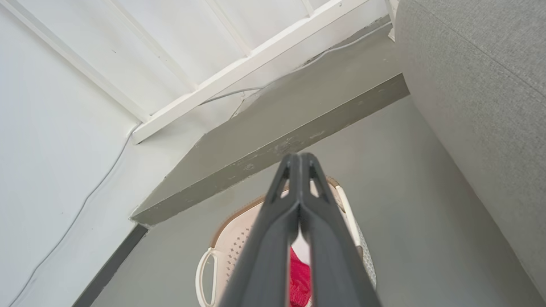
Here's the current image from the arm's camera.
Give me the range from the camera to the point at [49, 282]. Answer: 0.833 m
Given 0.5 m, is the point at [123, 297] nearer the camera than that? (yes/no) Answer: no
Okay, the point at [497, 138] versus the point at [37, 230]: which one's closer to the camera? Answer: the point at [497, 138]
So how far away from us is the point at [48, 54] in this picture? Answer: 0.722 m
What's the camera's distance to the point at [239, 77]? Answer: 0.773 m
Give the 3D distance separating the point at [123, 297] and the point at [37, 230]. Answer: 0.299 m
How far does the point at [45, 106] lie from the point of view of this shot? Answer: 0.741 m
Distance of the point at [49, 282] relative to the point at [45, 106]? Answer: 0.507 m
